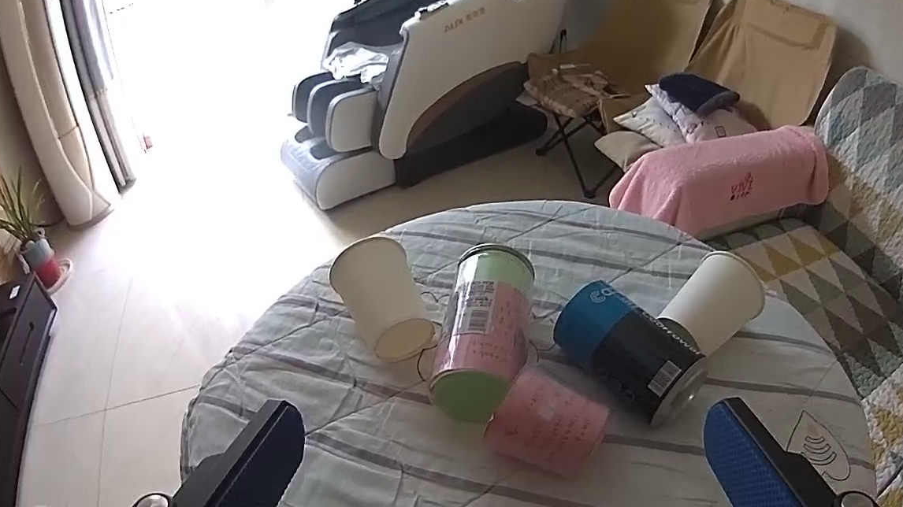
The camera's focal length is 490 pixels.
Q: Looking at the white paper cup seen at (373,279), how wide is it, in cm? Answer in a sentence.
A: Width-wise, the white paper cup seen at (373,279) comes in at 5.8cm.
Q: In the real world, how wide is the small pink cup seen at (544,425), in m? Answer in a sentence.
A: Side to side, the width of the small pink cup seen at (544,425) is about 0.065m.
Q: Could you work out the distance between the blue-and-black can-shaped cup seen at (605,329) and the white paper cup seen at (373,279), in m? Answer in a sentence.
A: Measured point to point, the blue-and-black can-shaped cup seen at (605,329) and the white paper cup seen at (373,279) are 0.186m apart.
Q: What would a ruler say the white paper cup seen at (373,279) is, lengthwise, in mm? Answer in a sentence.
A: Judging from the image, the white paper cup seen at (373,279) is about 107mm long.
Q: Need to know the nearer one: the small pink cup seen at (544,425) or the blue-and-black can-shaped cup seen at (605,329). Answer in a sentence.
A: Of the small pink cup seen at (544,425) and the blue-and-black can-shaped cup seen at (605,329), the shallower in depth is the small pink cup.
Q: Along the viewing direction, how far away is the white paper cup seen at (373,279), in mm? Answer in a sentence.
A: In this image, the depth of the white paper cup seen at (373,279) is roughly 384mm.
